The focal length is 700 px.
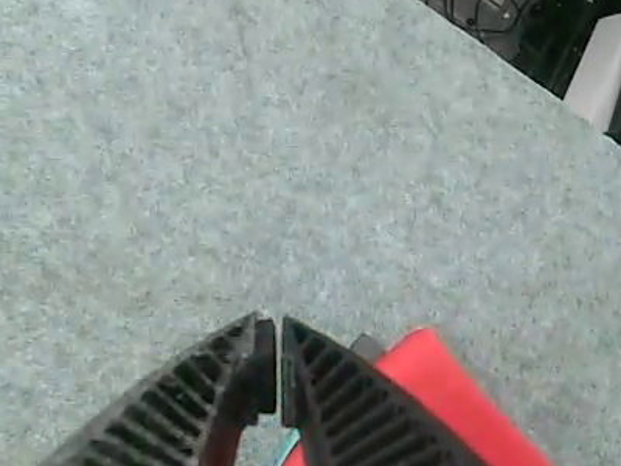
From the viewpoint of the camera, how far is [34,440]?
0.275 meters

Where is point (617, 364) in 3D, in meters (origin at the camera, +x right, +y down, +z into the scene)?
(0.154, 0.066, 0.356)

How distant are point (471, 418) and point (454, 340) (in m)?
0.067

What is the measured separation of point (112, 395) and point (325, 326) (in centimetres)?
9.5

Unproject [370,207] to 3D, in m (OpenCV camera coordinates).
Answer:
(0.029, -0.012, 0.340)

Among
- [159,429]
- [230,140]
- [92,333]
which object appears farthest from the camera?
[230,140]

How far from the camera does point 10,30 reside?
315mm

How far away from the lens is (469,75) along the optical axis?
0.375 metres

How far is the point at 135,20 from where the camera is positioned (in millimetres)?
333

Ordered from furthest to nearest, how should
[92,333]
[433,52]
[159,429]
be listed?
1. [433,52]
2. [92,333]
3. [159,429]

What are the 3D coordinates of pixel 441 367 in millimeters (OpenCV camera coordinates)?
(51, 52, 275)

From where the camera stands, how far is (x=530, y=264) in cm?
35.7

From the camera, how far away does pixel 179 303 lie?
0.304m

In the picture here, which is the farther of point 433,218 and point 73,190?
point 433,218

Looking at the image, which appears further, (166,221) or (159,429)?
(166,221)

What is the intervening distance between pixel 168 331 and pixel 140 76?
11.8 cm

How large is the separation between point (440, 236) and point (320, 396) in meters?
0.243

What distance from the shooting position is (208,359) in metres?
0.122

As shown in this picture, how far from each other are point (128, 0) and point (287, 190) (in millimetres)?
116

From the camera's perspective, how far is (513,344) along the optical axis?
1.126 ft

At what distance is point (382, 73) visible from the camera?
0.361 metres

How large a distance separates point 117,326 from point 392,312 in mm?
124

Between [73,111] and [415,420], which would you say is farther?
[73,111]
